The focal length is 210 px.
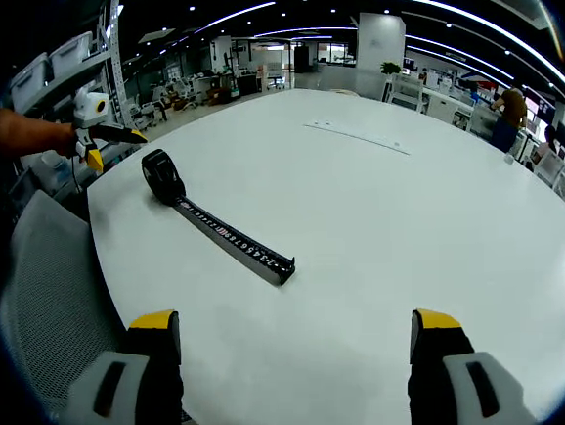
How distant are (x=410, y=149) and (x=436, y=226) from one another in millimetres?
278

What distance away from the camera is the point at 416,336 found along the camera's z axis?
0.239ft

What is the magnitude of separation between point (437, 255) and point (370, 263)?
0.101 meters

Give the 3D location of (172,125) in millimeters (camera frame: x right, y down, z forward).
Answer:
(-2114, -1643, 3295)

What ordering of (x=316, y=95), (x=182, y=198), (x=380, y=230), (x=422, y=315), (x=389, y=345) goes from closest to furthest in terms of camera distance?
(x=422, y=315)
(x=389, y=345)
(x=380, y=230)
(x=182, y=198)
(x=316, y=95)

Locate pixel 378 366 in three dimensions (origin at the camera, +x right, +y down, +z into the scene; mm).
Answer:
(83, 137, 131)

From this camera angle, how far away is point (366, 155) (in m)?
0.405

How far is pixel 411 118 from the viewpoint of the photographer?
673 mm

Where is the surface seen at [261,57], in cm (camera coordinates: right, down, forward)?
(-67.8, -440.3, 465.6)

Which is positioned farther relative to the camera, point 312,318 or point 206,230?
point 206,230

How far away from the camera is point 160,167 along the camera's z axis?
286 mm

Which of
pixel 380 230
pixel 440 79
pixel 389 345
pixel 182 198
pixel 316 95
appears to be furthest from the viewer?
pixel 440 79

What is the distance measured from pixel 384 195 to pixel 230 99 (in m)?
4.818

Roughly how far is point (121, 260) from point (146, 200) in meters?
0.142

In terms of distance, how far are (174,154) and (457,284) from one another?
633 mm

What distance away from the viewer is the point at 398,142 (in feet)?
1.519

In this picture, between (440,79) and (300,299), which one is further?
(440,79)

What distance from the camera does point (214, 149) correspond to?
46.6 cm

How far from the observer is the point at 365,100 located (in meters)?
0.852

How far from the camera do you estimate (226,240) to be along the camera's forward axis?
241 mm

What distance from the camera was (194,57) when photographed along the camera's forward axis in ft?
14.263

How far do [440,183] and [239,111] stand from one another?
0.719 m

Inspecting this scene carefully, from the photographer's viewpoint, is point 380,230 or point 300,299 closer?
point 300,299
